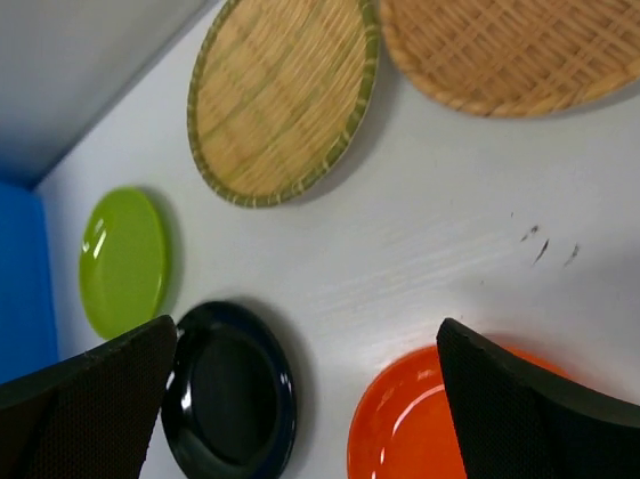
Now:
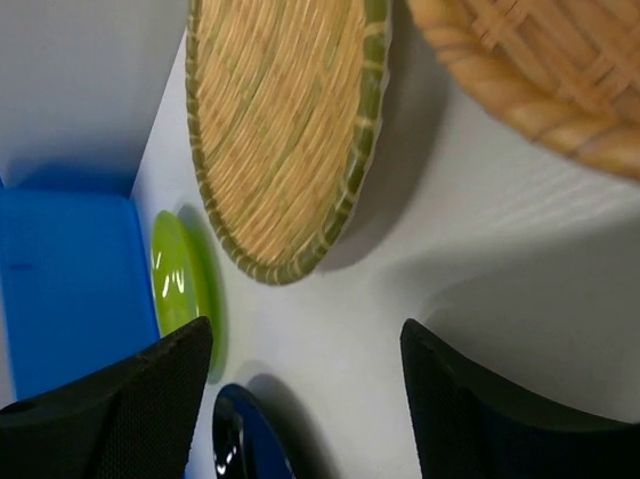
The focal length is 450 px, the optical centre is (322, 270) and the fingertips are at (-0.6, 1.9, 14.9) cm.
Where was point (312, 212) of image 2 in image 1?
[308, 158]
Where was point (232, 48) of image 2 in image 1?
[237, 68]
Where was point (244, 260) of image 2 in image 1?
[241, 198]
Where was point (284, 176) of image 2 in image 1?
[280, 144]
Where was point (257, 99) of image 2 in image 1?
[256, 101]
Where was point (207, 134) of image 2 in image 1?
[203, 120]
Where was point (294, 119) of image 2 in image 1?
[292, 111]
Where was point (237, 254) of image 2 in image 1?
[233, 195]
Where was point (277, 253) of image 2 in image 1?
[275, 187]
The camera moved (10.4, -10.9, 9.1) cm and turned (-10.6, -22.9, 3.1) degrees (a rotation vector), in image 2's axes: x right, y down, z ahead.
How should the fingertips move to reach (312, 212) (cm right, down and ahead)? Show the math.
Match in image 1: (308, 158)
Lens distortion: small
With the camera's turn undone = (308, 158) rotated by (10.6, 22.9, -3.1) degrees = (492, 47)
Disparity in x = 492 - 312 = 180 px
Pixels from centre = 492 - 322 = 170 px
Depth = (focal length × move right - pixels from centre × move ahead) / disparity = (450 × 10.4 - 170 × 9.1) / 180 = (4680 - 1547) / 180 = 3133 / 180 = 17.4 cm
Right of the camera = (x - centre x) × depth / focal length = (312 - 322) × 17.4 / 450 = -0.4 cm
Down from the camera = (y - centre y) × depth / focal length = (212 - 270) × 17.4 / 450 = -2.2 cm
From the fingertips = (right, down, depth) - fingertips = (-0.4, -2.2, 17.4) - (-0.6, 1.9, 14.9) = (0.2, -4.1, 2.5) cm
If I closed now, would that point be between the fingertips? no
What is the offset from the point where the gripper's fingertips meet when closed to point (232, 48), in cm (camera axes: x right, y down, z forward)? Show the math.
Match in image 1: (237, 68)
Lens distortion: small
With the camera's turn undone = (237, 68) rotated by (10.6, 22.9, -3.1) degrees = (406, -43)
Disparity in x = 406 - 232 = 174 px
Pixels from centre = 406 - 322 = 84 px
Depth = (focal length × move right - pixels from centre × move ahead) / disparity = (450 × 10.4 - 84 × 9.1) / 174 = (4680 - 764.4) / 174 = 3915.6 / 174 = 22.5 cm
Right of the camera = (x - centre x) × depth / focal length = (232 - 322) × 22.5 / 450 = -4.5 cm
Down from the camera = (y - centre y) × depth / focal length = (48 - 270) × 22.5 / 450 = -11.1 cm
From the fingertips = (right, down, depth) - fingertips = (-4.5, -11.1, 22.5) - (-0.6, 1.9, 14.9) = (-3.9, -13.0, 7.6) cm
If I closed now, would that point be between the fingertips? no
